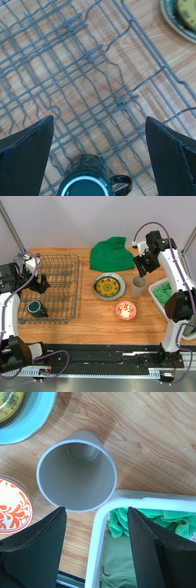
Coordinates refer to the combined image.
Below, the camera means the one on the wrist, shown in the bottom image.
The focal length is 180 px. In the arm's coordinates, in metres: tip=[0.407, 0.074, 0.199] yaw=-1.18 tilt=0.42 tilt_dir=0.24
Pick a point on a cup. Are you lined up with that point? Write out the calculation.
Cup: pixel (76, 471)
Going straight down, the gripper lands at: (90, 453)
Error right in the image ≈ -0.026 m
Error up in the image ≈ -0.023 m
Image right, in the arm's axes = (cos(yaw), sin(yaw)) = (cos(-1.18), sin(-1.18)) = (0.381, -0.925)
Image up, in the arm's axes = (-sin(yaw), cos(yaw)) = (0.925, 0.381)
Move = error right × image right + error up × image up = -0.026 × (0.381, -0.925) + (-0.023) × (0.925, 0.381) = (-0.031, 0.015) m
New position = tip + move = (0.407, 0.074) + (-0.031, 0.015) = (0.376, 0.089) m
Distance to move = √((-0.031)² + 0.015²) = 0.034 m
Lined up (within 0.02 m)? 0.034 ≥ 0.02, so no
